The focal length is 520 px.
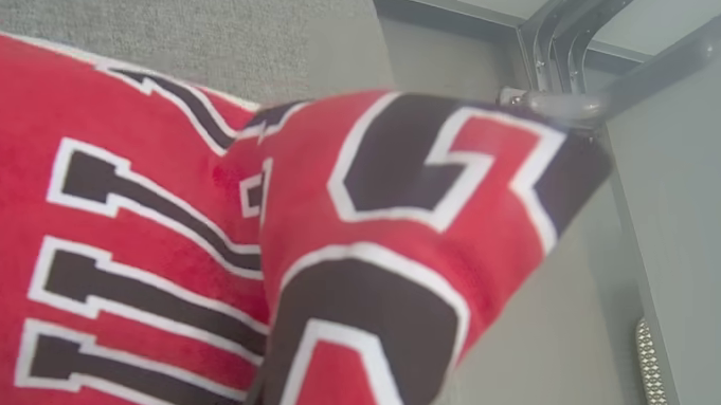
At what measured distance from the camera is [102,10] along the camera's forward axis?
0.602ft

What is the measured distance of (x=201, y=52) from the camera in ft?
0.654

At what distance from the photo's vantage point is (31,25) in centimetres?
16.9

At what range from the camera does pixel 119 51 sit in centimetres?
18.1

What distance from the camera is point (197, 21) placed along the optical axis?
20.3 centimetres

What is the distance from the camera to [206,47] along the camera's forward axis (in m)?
0.201
